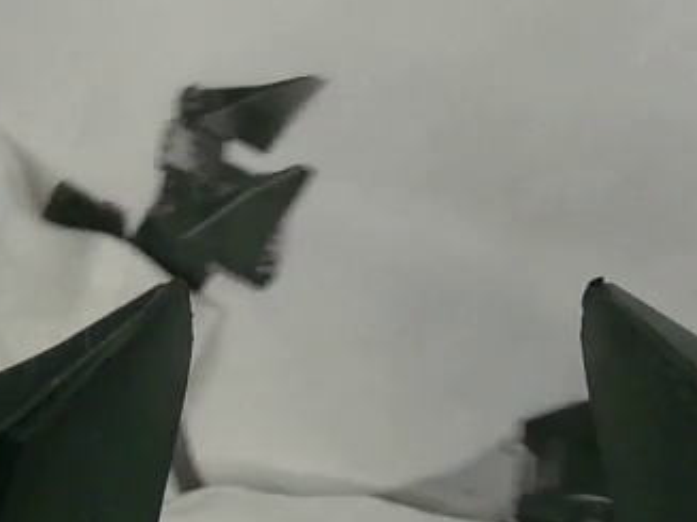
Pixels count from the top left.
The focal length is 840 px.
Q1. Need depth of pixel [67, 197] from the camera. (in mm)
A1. 335 mm

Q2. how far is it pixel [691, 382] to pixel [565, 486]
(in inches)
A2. 7.4 in

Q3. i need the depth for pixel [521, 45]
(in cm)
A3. 26.6 cm

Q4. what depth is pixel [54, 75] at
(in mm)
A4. 333 mm

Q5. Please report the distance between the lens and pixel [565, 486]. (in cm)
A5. 27.2 cm

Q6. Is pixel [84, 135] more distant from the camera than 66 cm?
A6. No

